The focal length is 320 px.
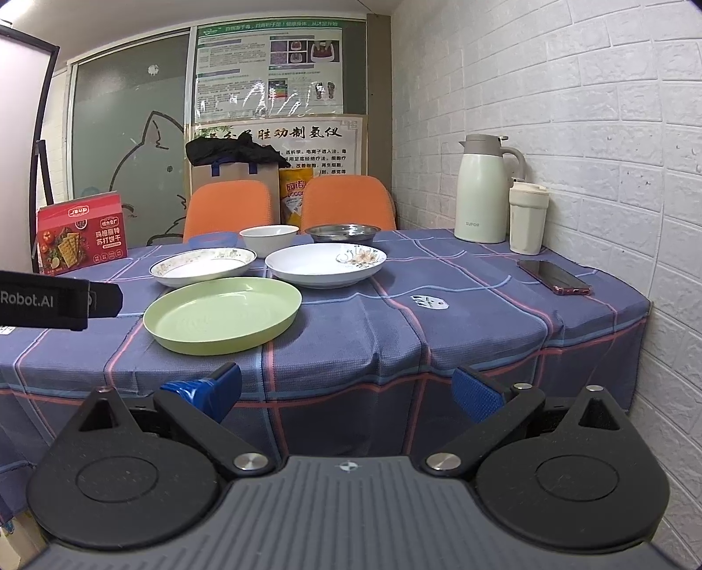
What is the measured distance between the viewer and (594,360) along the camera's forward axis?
1.106 ft

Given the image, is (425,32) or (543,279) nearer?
(543,279)

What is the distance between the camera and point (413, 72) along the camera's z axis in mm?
1225

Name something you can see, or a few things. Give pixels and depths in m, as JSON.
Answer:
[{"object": "laminated poster", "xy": [267, 94], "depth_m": 1.444}, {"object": "brick wall", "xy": [593, 131], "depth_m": 0.441}]

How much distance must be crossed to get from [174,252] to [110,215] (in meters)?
0.189

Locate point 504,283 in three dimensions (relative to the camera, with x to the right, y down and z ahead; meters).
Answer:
(0.228, -0.002, 0.450)

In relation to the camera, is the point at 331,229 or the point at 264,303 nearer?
the point at 264,303

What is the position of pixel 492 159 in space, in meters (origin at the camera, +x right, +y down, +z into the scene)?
(0.324, -0.287, 0.662)

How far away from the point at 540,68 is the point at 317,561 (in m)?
0.841

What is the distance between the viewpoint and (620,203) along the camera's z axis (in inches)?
16.44

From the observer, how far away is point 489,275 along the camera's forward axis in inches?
19.11

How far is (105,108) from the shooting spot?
128.4 cm

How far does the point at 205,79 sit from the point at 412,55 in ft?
3.452

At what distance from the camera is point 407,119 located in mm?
1373

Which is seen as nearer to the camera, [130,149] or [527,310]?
[527,310]

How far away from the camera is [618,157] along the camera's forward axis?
39.7 cm

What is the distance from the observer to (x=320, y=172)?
5.370ft

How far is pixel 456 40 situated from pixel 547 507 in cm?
121.5
